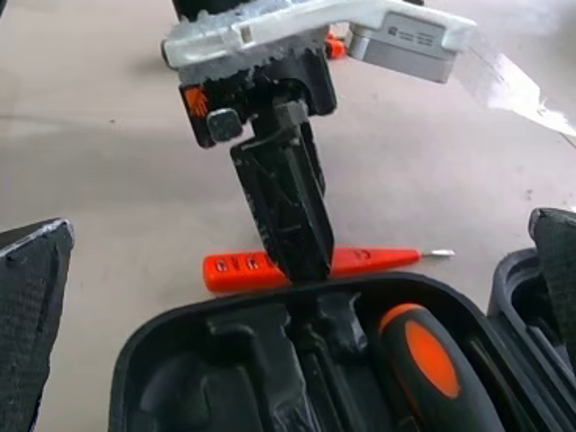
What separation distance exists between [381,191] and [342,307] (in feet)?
0.384

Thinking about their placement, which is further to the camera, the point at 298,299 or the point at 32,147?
the point at 32,147

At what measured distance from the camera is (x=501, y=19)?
557mm

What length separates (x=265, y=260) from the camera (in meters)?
0.270

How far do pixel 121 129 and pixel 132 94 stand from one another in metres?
0.042

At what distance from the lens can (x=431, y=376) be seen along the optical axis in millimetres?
217

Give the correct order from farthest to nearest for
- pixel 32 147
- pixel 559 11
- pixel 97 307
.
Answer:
pixel 559 11, pixel 32 147, pixel 97 307

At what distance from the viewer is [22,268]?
0.081 metres

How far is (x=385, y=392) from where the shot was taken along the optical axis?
0.224 m

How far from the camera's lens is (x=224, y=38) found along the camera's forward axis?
0.684 ft

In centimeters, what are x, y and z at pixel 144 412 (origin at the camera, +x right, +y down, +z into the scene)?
(-4.6, 6.3, 20.1)

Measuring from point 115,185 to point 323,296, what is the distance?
14.3cm

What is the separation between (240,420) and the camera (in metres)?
0.214

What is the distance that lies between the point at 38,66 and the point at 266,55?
0.272 m

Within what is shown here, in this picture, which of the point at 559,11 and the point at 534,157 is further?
the point at 559,11

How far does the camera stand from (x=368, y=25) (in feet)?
0.723

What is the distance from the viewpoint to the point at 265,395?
21.3 centimetres

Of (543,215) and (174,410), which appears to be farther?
(174,410)

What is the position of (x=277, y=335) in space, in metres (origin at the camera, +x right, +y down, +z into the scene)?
(-0.004, 0.043, 0.228)

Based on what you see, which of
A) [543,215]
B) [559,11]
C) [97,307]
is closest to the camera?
[543,215]

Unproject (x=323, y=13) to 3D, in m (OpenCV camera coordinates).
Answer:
(0.012, -0.071, 0.213)

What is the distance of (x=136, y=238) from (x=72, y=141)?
10.1 centimetres

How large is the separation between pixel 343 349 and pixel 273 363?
27mm
